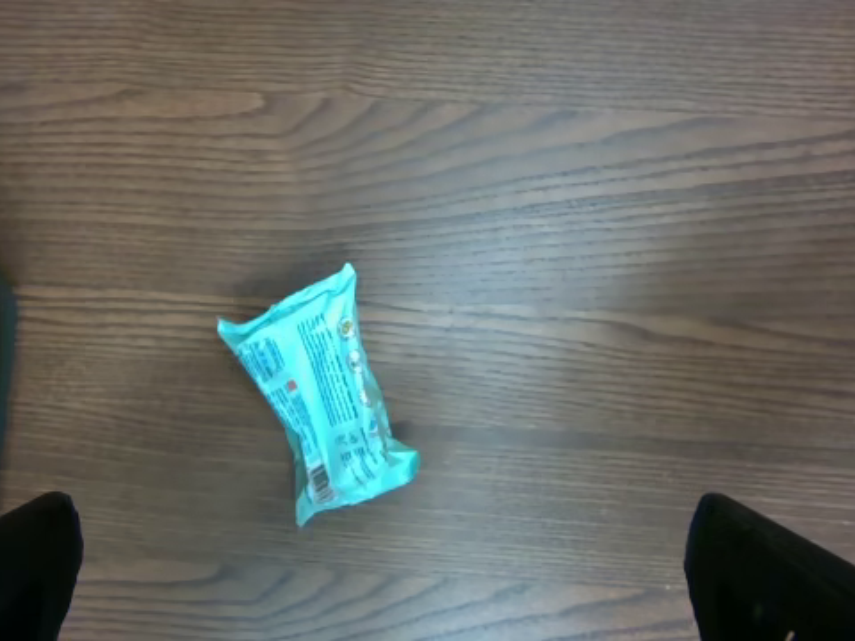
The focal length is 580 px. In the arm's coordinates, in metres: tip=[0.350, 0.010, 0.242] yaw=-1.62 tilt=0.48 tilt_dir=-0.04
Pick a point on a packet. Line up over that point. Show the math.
Packet: pixel (319, 392)
Going straight down, the gripper lands at: (374, 392)
Gap right in the image ≈ -0.029 m
Gap up in the image ≈ 0.001 m
Image right, in the arm's axes = (cos(yaw), sin(yaw)) = (cos(-1.62), sin(-1.62)) = (-0.049, -0.999)
Image up, in the arm's axes = (-sin(yaw), cos(yaw)) = (0.999, -0.049)
Move = gap right × image right + gap up × image up = -0.029 × (-0.049, -0.999) + 0.001 × (0.999, -0.049) = (0.002, 0.029) m
Goal = tip + move = (0.350, 0.010) + (0.002, 0.029) = (0.352, 0.039) m
Distance to move = √(0.002² + 0.029²) = 0.029 m
Lined up already (within 0.02 m)? 0.029 ≥ 0.02, so no
